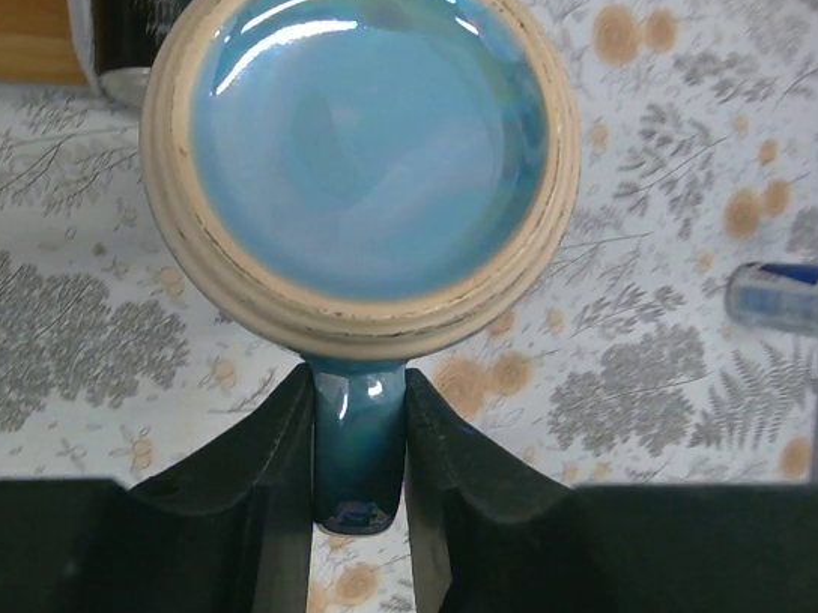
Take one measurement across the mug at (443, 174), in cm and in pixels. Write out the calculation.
Real span ≈ 7.5 cm
Edges: (210, 301), (574, 104)
Span in pixels = √((574 − 210)² + (301 − 104)²) = 414 px
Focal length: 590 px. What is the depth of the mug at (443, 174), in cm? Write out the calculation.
Distance from the camera = focal length × real span ÷ span in pixels = 590 × 7.5 ÷ 414 = 10.7 cm
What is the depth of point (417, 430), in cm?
10.3
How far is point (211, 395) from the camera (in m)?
0.33
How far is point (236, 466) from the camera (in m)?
0.08
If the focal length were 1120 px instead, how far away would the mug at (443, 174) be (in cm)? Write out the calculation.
Distance from the camera = focal length × real span ÷ span in pixels = 1120 × 7.5 ÷ 414 = 20.3 cm
